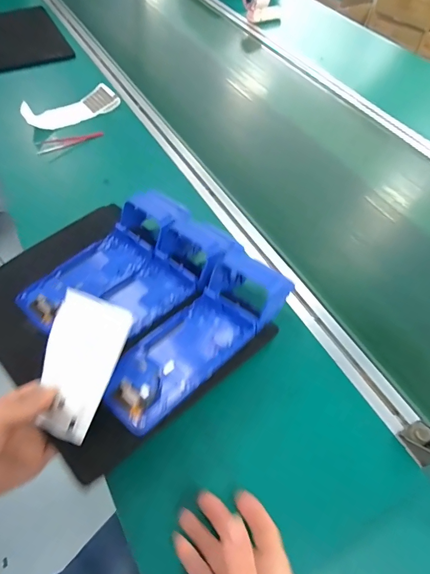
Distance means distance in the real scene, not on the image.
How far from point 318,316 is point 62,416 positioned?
0.350 meters

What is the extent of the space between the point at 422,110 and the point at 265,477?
1.873 meters

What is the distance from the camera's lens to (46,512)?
1.025 metres

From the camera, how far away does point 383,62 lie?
179.1 centimetres

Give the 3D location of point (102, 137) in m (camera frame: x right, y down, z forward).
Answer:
(-0.228, -0.298, 0.782)

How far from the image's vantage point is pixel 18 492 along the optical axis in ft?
3.329

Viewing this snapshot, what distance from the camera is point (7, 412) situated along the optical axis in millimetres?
322

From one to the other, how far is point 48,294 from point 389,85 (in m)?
1.926

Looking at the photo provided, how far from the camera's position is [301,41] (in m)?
1.769

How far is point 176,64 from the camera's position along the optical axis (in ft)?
6.251

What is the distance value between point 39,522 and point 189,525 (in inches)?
37.31

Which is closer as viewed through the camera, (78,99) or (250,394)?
(250,394)

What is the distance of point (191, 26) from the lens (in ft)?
5.864

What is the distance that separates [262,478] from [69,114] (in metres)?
0.812

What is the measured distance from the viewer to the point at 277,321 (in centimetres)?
49.4

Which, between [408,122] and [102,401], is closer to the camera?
[102,401]

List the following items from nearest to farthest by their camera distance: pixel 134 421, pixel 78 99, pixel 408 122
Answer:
pixel 134 421 < pixel 78 99 < pixel 408 122

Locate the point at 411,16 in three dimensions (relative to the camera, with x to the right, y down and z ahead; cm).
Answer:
(81.9, -111.6, 165.1)

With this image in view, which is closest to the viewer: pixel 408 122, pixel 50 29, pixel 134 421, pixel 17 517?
pixel 134 421

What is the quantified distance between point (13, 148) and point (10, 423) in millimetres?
593

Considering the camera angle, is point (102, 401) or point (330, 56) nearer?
point (102, 401)

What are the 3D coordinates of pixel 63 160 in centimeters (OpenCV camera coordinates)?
(-29.1, -23.7, 73.6)

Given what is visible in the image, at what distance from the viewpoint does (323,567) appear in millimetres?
434
